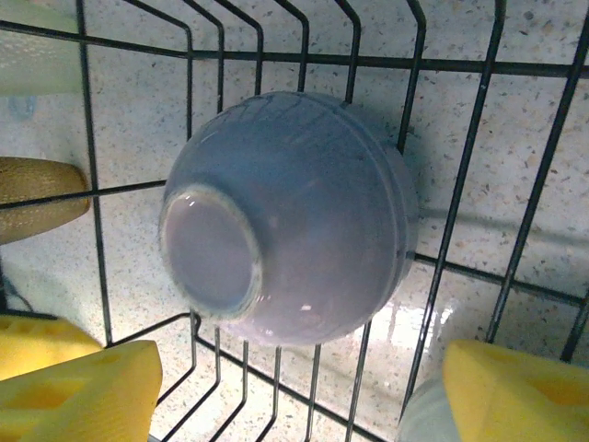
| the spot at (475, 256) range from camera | 6.5 inches |
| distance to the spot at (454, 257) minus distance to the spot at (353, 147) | 1.7 inches |
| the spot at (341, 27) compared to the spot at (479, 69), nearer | the spot at (479, 69) |
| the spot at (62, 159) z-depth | 13.8 inches |
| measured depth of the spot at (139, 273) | 12.6 inches |
